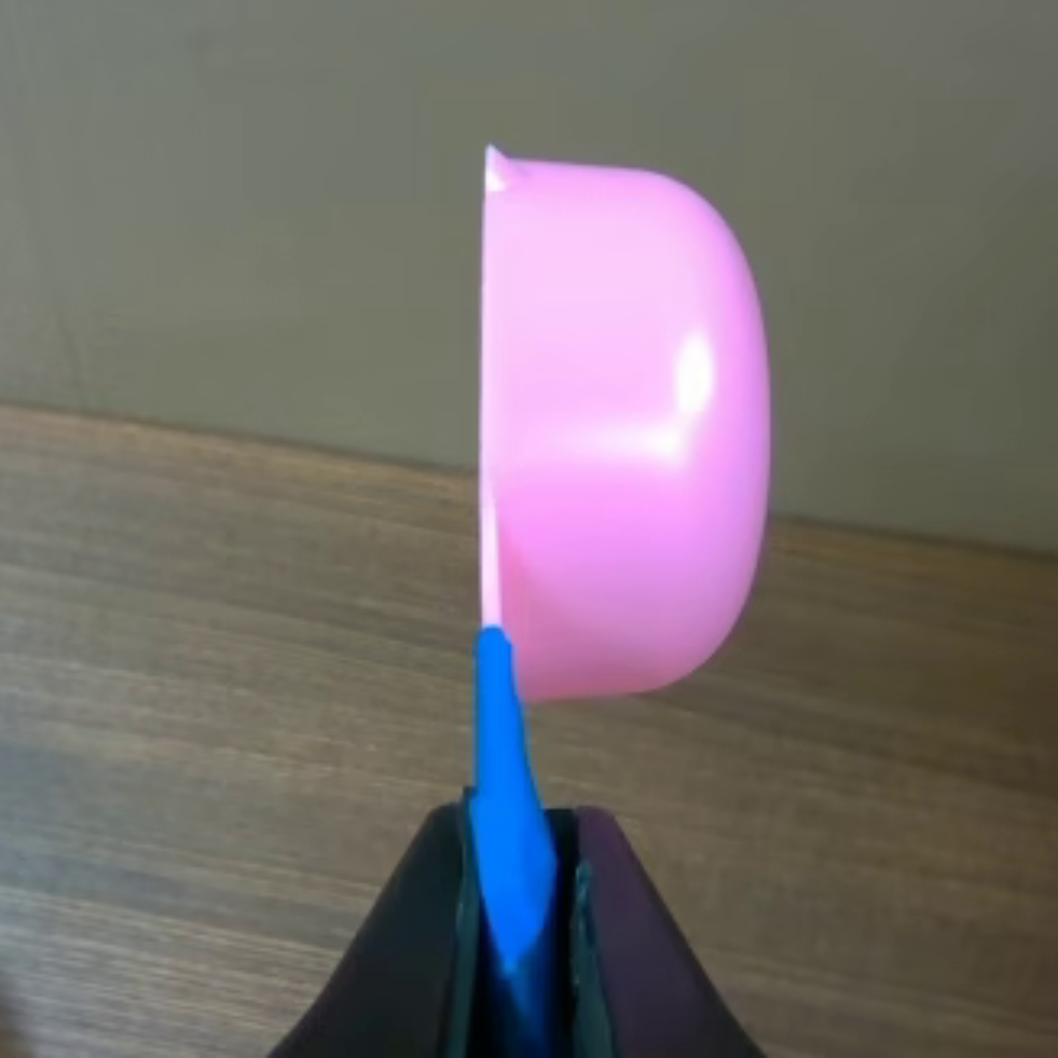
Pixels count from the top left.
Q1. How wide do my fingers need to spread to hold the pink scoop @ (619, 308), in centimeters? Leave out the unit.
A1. 3.1

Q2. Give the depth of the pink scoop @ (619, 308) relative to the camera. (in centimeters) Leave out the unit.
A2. 11.2

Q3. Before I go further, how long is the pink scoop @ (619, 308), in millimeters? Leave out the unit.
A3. 61

